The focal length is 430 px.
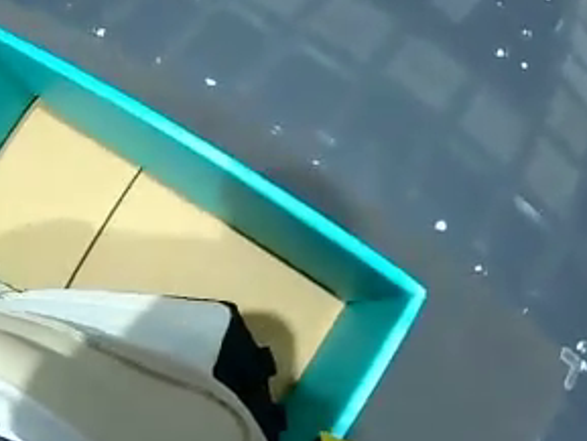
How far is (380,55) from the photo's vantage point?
1.417 ft

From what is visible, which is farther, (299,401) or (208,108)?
(208,108)

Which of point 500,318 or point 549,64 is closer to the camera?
point 500,318

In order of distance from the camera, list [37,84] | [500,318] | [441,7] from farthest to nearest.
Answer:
1. [441,7]
2. [500,318]
3. [37,84]

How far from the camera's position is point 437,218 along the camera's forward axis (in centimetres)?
40.5

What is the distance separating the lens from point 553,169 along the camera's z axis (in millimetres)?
444

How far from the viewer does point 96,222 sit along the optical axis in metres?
0.35

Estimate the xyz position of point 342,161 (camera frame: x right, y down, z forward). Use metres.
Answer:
(0.045, -0.056, 0.401)

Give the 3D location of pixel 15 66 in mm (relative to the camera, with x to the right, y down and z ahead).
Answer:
(-220, -134, 281)

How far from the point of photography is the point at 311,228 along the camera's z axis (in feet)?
0.78

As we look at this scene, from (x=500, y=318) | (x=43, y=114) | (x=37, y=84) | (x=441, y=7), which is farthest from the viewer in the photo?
(x=441, y=7)

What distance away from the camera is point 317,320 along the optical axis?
359 mm

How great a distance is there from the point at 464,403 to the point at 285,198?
289 mm

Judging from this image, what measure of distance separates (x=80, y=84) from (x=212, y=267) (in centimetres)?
18.5

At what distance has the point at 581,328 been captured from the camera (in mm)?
412

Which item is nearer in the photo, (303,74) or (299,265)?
(299,265)

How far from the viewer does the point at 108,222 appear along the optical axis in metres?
0.35

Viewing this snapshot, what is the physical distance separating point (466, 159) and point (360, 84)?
133mm

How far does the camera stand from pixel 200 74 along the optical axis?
398mm

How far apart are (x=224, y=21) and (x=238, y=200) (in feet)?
0.80

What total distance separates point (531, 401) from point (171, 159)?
0.42m

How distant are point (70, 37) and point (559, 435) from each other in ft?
2.30

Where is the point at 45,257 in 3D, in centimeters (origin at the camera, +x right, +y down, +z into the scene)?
(-21.8, 2.6, 33.5)
